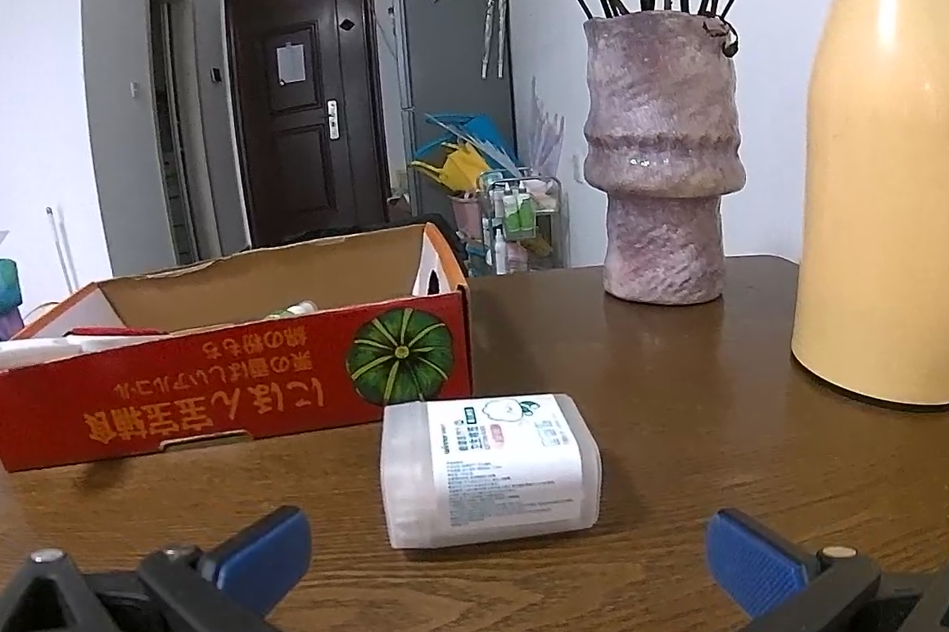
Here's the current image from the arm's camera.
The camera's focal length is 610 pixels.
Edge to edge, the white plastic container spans 8.0 cm.
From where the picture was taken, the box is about 30.5 cm away.
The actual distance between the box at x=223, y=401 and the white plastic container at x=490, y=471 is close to 17.4 cm.
